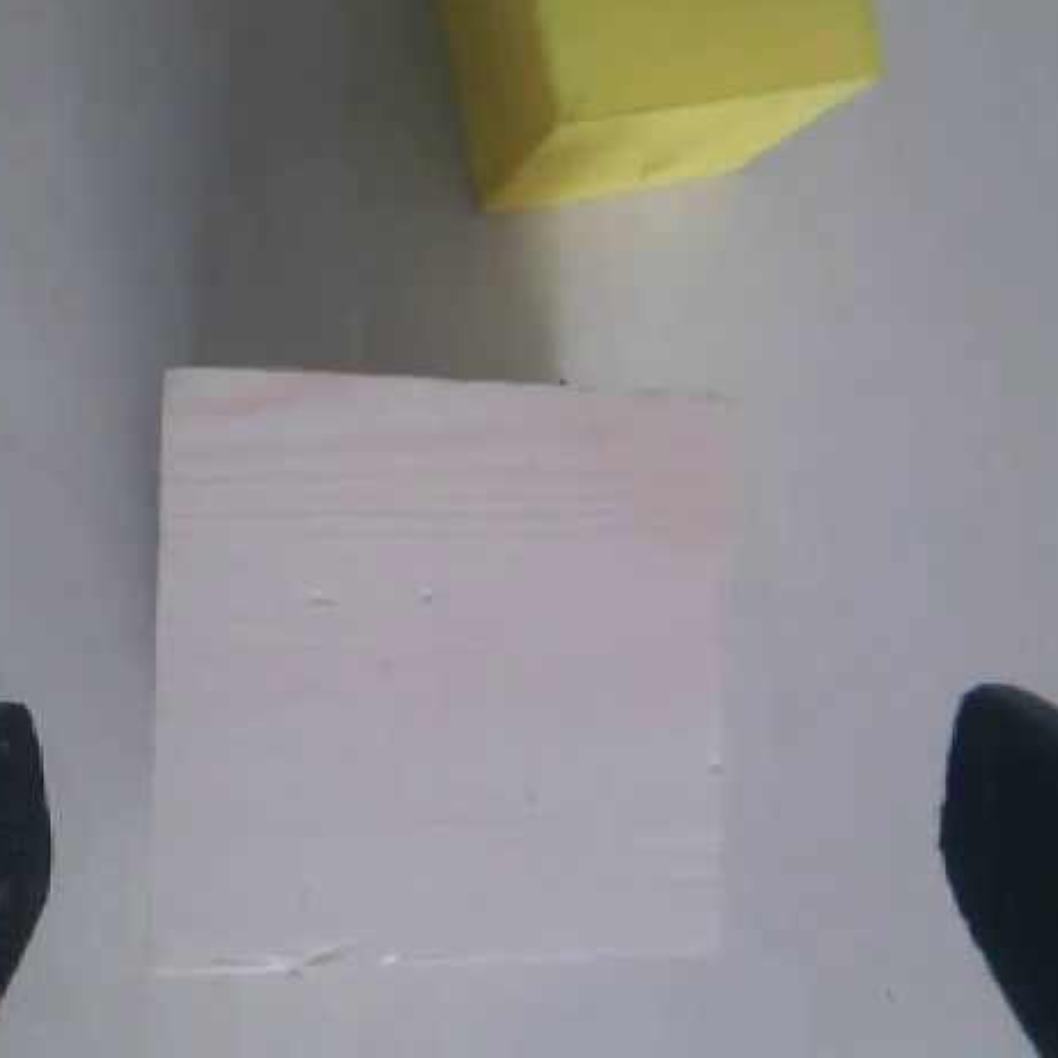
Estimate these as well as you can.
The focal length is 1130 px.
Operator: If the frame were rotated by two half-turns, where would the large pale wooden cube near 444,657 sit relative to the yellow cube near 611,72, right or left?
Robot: left
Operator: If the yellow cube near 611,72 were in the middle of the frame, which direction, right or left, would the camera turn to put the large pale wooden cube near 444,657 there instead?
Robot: left
